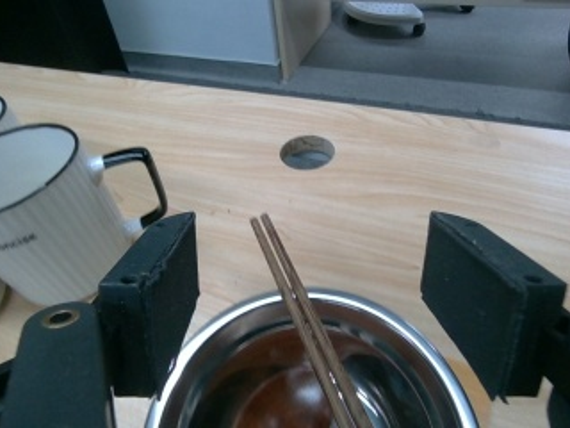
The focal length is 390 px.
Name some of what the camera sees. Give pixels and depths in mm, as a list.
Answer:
- steel bowl [243,332]: 197 mm

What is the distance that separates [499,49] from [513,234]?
1640 mm

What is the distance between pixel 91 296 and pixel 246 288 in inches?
4.24

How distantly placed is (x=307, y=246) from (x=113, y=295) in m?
0.220

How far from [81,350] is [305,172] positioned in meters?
0.288

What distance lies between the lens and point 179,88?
457 mm

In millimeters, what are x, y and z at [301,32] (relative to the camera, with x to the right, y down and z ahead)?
(70, -765, 1633)

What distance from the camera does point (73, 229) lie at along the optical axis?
0.229 metres

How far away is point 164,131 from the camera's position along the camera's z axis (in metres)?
0.400

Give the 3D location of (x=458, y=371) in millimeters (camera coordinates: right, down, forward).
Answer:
(94, 85, 210)

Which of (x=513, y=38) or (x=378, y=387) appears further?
(x=513, y=38)

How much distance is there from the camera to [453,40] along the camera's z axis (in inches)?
65.76

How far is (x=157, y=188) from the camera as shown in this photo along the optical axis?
0.263 metres

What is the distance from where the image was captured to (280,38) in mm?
1488

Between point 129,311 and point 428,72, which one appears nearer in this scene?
point 129,311

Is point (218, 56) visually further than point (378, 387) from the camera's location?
Yes

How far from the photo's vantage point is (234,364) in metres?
0.198

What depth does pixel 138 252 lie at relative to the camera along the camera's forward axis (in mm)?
77
